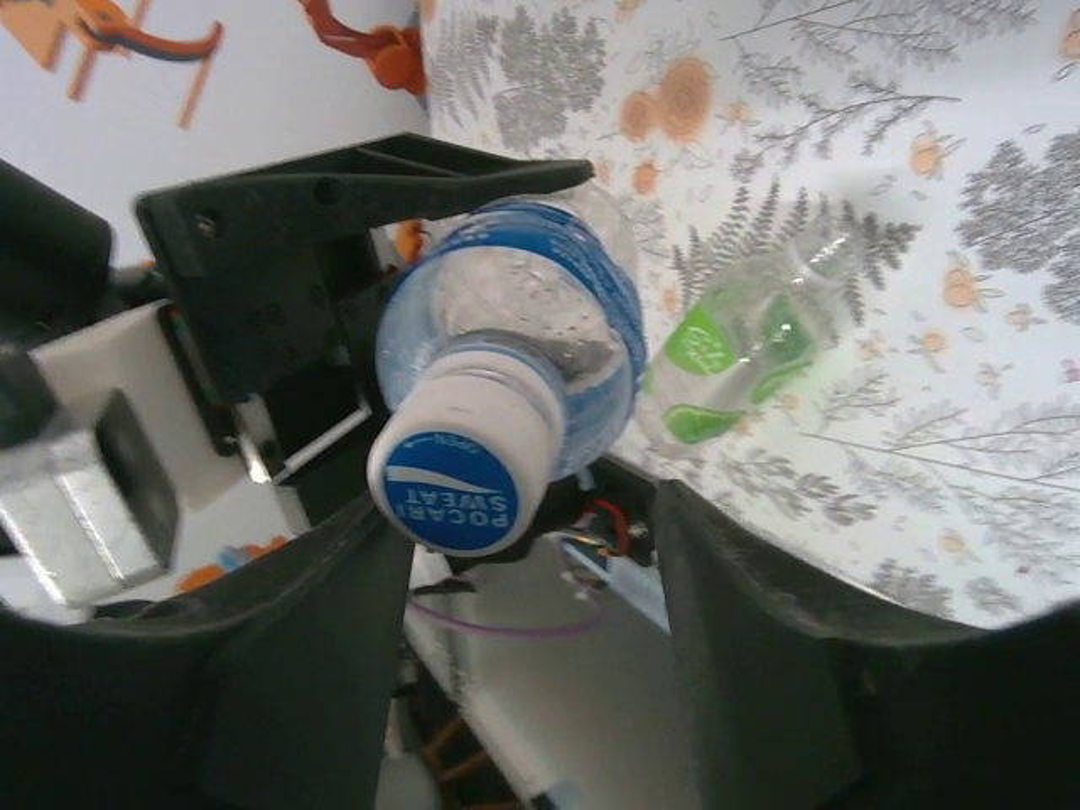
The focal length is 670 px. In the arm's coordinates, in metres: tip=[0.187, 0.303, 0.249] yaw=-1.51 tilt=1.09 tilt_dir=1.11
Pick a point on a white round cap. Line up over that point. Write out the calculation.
White round cap: at (461, 466)
Spot straight below the gripper: (1047, 329)
Error right in the picture ≈ 0.030 m, ignoring height (the point only appears left of the landing spot because of the viewpoint)
Error up in the picture ≈ 0.028 m, ignoring height (the point only appears below the landing spot because of the viewpoint)
Picture right, in the arm's axes = (cos(yaw), sin(yaw)) = (cos(-1.51), sin(-1.51)) = (0.061, -0.998)
Picture up, in the arm's axes = (-sin(yaw), cos(yaw)) = (0.998, 0.061)
Move = error right × picture right + error up × picture up = 0.030 × (0.061, -0.998) + 0.028 × (0.998, 0.061) = (0.030, -0.028) m
New position = tip + move = (0.187, 0.303) + (0.030, -0.028) = (0.217, 0.275) m
Distance to move = √(0.030² + (-0.028)²) = 0.041 m
Already lined up (within 0.02 m)? 0.041 ≥ 0.02, so no
